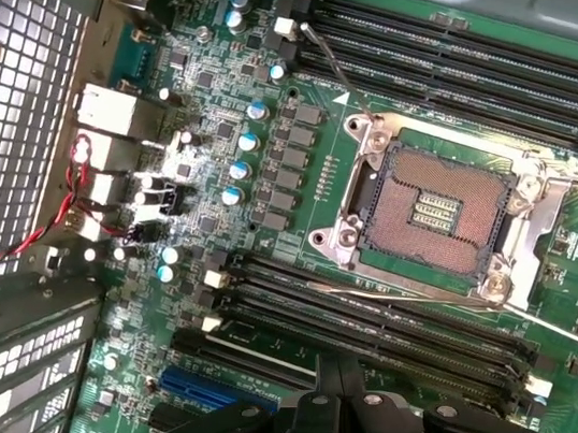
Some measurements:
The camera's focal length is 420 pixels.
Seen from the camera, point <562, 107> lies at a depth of 18 cm.
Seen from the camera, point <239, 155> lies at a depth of 21 cm.
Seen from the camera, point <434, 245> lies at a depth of 19 cm.
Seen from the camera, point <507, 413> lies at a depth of 18 cm.
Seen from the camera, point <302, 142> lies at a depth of 19 cm.
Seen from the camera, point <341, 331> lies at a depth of 20 cm.
